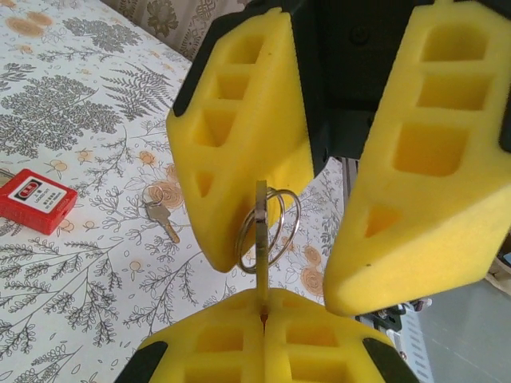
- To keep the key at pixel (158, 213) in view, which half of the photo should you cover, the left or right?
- right
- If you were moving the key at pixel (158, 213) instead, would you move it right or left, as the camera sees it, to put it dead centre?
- right
